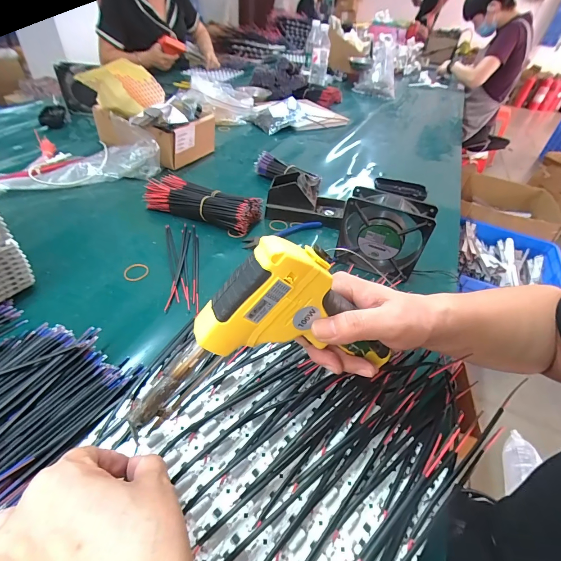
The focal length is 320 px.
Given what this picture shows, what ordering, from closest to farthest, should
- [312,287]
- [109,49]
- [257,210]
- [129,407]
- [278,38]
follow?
[312,287]
[129,407]
[257,210]
[109,49]
[278,38]

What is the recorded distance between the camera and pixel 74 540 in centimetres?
13.2

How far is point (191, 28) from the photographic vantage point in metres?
1.61

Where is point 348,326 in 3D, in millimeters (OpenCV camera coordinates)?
(44, 29, 202)

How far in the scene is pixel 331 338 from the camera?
0.20 m

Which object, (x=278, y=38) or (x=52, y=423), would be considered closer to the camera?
(x=52, y=423)

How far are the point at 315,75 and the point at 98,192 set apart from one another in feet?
3.74

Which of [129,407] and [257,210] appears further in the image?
[257,210]

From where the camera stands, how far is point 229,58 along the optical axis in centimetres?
176.3

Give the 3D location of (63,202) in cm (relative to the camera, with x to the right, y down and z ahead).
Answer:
(-40.8, -14.7, 59.3)

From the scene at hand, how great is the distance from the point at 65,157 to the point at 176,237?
0.37m

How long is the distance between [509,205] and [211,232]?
84.00 inches

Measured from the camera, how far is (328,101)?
4.041ft

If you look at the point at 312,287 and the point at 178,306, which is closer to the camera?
the point at 312,287

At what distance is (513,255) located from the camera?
4.873 ft

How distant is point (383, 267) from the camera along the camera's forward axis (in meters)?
0.50

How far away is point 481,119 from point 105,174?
222.5cm

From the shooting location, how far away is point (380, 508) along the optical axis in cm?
22.9

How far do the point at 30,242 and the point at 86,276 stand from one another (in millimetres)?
118

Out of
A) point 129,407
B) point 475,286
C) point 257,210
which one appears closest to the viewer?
point 129,407

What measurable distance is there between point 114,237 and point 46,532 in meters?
0.47

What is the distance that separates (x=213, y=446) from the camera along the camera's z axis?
239 millimetres

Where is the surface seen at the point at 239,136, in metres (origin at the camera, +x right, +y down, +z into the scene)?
(-0.123, -0.434, 0.953)
